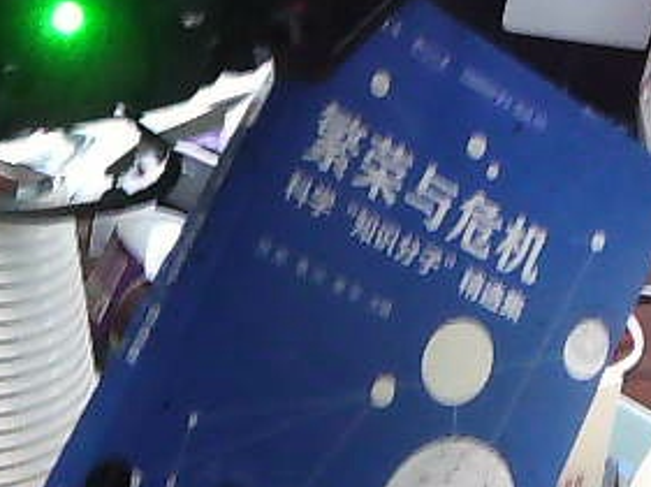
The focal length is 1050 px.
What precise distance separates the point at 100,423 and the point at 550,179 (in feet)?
0.54

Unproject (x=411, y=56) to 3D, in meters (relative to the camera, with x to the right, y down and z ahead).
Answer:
(0.026, -0.057, 0.320)

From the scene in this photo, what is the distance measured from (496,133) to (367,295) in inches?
2.68

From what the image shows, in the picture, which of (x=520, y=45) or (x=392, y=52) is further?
(x=520, y=45)

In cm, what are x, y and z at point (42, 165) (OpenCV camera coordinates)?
(-13.9, -3.8, 51.8)

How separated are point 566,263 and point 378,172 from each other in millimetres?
83

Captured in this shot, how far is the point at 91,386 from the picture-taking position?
62.4 cm

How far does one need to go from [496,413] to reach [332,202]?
0.10m

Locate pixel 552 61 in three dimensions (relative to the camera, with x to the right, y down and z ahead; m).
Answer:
(0.252, -0.201, 1.153)

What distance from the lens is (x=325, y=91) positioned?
0.31 meters

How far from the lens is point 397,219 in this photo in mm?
328

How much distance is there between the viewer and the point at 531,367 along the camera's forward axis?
0.36 m

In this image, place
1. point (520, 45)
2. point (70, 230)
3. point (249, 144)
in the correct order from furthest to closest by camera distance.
point (520, 45) → point (70, 230) → point (249, 144)

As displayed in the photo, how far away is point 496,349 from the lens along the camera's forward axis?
0.36m

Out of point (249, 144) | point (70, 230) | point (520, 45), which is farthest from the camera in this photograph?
point (520, 45)

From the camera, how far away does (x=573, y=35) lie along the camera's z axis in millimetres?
1141

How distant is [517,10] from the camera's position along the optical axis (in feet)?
3.65

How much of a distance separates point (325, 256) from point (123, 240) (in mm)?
444

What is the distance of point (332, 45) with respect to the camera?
281 mm

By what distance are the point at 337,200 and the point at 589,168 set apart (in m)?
0.10

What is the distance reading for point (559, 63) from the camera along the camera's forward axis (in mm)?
1156

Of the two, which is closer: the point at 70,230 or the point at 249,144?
the point at 249,144
